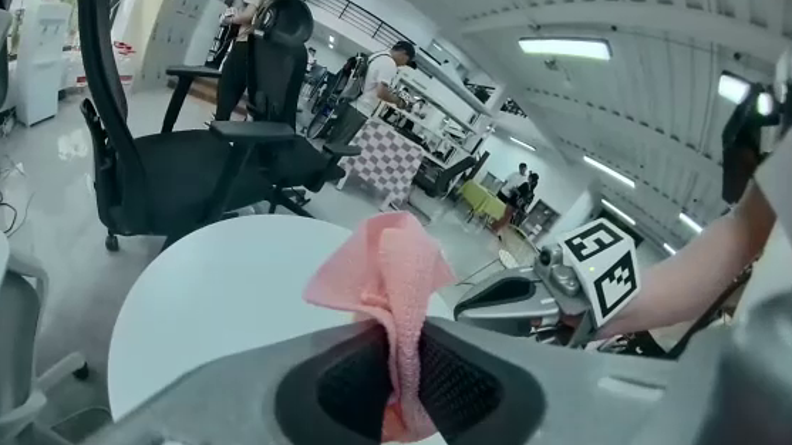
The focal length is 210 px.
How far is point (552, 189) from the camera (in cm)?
421.0
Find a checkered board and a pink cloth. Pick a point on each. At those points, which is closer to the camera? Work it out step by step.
Checkered board: at (390, 159), depth ≈ 189.5 cm
Pink cloth: at (393, 283), depth ≈ 9.4 cm
Depths: 9.4 < 189.5
Closer: pink cloth
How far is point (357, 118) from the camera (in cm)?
171.3
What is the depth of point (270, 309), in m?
0.218
